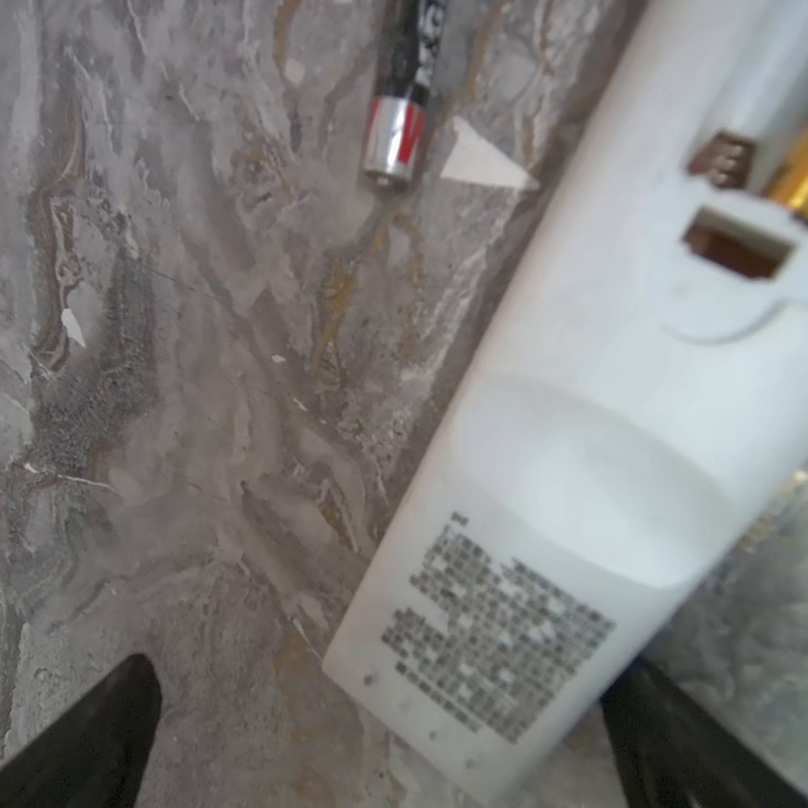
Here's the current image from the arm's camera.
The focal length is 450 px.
Suppose an object were set at the exact midpoint of the loose battery at <398, 105> and the white remote at <570, 490>. Would it show up left of the loose battery at <398, 105> in the image?
Answer: no
Tallying items from right to left across the image, does the loose battery at <398, 105> get tallied before the white remote at <570, 490>?
Answer: no
Looking from the bottom of the picture upward, is the loose battery at <398, 105> seen earlier than the white remote at <570, 490>?
Answer: no
